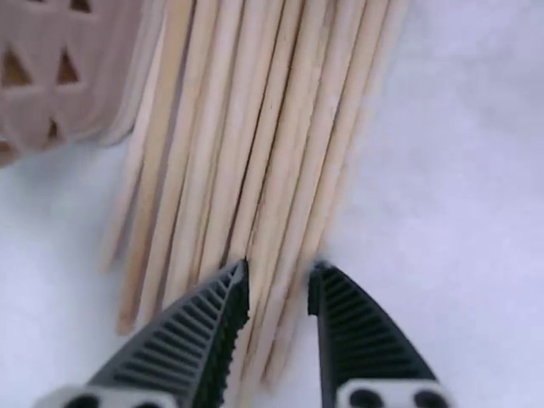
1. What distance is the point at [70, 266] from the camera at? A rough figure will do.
About 15 cm.
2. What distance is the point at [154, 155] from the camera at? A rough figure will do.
About 13 cm.
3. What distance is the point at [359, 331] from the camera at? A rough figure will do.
About 10 cm.
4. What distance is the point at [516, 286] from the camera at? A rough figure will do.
About 13 cm.
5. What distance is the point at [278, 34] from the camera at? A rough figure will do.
About 11 cm.
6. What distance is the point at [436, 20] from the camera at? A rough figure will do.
About 11 cm.
